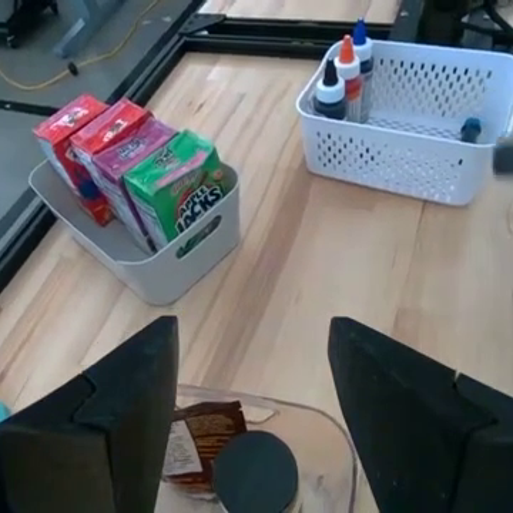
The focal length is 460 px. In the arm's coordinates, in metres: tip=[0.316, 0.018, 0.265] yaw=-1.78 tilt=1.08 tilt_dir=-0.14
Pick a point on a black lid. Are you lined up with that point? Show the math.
Black lid: at (252, 470)
Where the gripper would land if lowered straight down: below the picture
Gap right in the picture ≈ -0.010 m
Gap up in the picture ≈ 0.020 m
Picture right, in the arm's axes = (cos(yaw), sin(yaw)) = (cos(-1.78), sin(-1.78)) = (-0.208, -0.978)
Picture up, in the arm's axes = (-sin(yaw), cos(yaw)) = (0.978, -0.208)
Move = gap right × picture right + gap up × picture up = -0.010 × (-0.208, -0.978) + 0.020 × (0.978, -0.208) = (0.022, 0.006) m
Target = tip + move = (0.316, 0.018) + (0.022, 0.006) = (0.338, 0.024) m
Length of the move = √(0.022² + 0.006²) = 0.023 m
Lined up (within 0.02 m)? 0.023 ≥ 0.02, so no
